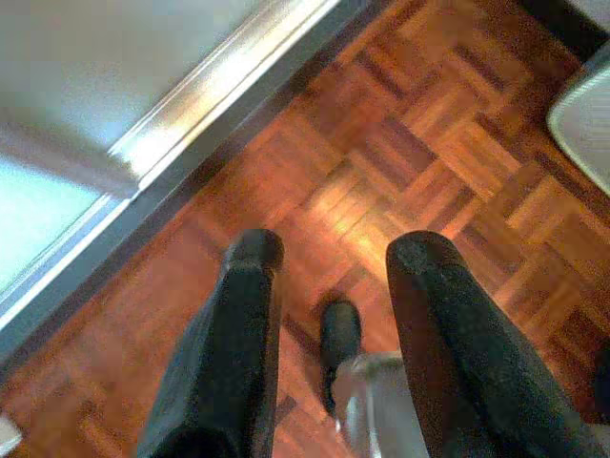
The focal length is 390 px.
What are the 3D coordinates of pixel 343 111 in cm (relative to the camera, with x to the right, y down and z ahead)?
(6.2, -20.7, 68.8)

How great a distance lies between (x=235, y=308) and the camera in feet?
0.21

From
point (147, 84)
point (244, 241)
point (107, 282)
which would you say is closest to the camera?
point (244, 241)

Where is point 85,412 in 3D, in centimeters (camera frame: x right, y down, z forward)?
(-38.5, 31.8, 66.6)

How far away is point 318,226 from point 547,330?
0.43 m

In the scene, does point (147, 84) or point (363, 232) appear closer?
point (147, 84)

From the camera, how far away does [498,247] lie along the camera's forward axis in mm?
677

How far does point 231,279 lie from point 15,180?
499 millimetres

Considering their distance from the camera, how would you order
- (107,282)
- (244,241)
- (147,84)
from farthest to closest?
(107,282) → (147,84) → (244,241)

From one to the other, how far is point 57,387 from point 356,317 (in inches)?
20.85

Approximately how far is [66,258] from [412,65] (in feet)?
2.17

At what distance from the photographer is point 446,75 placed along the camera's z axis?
0.69 metres

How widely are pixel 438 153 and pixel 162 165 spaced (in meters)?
0.47

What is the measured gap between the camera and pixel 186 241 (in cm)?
67.5

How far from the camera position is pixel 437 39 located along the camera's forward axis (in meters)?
0.69

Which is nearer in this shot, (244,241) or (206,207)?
(244,241)

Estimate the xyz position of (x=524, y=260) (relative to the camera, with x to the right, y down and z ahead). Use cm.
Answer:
(37.7, 5.7, 67.4)

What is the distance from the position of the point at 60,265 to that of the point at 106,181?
16.3cm

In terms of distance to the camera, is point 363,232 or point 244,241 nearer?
point 244,241

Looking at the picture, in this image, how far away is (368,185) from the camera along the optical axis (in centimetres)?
68.4

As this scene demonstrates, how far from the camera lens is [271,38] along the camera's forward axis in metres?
0.66

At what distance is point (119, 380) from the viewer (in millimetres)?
667

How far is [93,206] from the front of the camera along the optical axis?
0.59 metres
